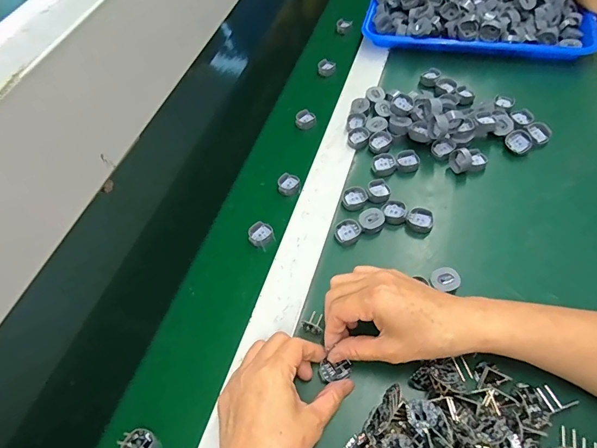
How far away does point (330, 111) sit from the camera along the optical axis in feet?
1.834

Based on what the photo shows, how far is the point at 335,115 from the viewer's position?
0.544m

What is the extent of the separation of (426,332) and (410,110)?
1.008ft

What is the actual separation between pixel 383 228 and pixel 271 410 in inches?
9.28

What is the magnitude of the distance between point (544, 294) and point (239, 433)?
31.5 cm

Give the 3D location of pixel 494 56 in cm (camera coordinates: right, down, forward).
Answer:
(29.3, -25.0, 57.7)

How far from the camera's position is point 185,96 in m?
1.085

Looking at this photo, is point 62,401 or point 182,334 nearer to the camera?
point 182,334

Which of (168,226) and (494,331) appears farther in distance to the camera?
(168,226)

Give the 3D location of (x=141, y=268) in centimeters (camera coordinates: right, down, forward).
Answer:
(-36.9, 10.6, 90.7)

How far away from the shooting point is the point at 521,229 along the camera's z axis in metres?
0.428

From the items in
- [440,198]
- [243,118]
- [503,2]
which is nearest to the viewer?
[440,198]

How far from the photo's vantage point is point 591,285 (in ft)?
1.259

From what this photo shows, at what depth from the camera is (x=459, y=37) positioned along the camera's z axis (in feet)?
1.858

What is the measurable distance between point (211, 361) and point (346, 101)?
38.5cm

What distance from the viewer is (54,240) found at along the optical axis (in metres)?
0.169

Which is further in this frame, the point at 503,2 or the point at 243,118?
the point at 243,118

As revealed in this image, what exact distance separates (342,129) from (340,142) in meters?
0.022

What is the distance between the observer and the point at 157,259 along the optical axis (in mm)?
957

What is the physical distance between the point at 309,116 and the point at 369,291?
1.059 feet

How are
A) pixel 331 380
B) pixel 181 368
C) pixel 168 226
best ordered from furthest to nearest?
pixel 168 226, pixel 181 368, pixel 331 380

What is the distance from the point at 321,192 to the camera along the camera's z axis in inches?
18.70

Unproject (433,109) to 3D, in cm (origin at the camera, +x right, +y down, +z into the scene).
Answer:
(16.5, -14.1, 47.3)
